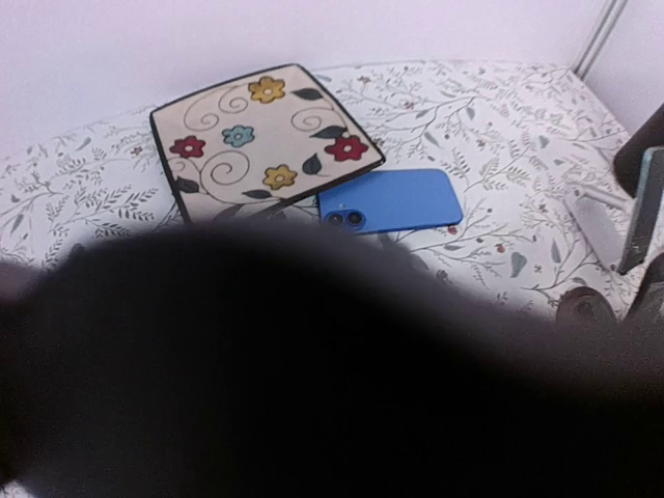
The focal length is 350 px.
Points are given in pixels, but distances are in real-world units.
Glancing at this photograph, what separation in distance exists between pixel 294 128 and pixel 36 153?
368mm

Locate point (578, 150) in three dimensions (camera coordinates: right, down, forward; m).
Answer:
(0.378, -0.141, 0.433)

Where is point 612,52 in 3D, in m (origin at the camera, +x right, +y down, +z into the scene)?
(0.584, -0.394, 0.490)

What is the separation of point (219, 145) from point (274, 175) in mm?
78

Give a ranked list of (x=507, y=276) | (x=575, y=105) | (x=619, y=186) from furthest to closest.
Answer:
(x=575, y=105)
(x=619, y=186)
(x=507, y=276)

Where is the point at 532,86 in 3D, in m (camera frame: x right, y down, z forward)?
(0.354, -0.273, 0.504)

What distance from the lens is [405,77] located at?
468mm

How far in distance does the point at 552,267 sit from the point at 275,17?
436 mm

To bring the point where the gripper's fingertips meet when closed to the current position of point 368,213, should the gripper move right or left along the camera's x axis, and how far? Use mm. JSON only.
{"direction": "right", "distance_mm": 38}

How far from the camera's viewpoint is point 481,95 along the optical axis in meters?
0.465

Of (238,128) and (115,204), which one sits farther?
(238,128)

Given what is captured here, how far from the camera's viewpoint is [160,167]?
0.359 meters

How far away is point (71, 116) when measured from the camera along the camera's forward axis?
37.0 centimetres

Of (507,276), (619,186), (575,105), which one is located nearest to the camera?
(507,276)

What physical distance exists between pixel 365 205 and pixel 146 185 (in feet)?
0.772

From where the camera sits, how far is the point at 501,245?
0.339 m

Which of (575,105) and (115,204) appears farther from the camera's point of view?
(575,105)

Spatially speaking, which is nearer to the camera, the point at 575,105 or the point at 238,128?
the point at 238,128

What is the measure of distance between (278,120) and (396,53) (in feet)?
0.766

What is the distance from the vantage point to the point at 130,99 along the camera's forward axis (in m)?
0.393

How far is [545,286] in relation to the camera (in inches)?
12.58

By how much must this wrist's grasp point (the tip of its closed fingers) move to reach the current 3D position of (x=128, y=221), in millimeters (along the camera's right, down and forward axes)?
(-207, -75, 231)

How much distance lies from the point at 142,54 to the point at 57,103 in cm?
13.6

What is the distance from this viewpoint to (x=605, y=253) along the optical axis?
13.49 inches

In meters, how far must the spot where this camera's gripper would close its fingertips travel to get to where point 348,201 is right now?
0.267

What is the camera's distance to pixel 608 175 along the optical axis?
41.5 centimetres
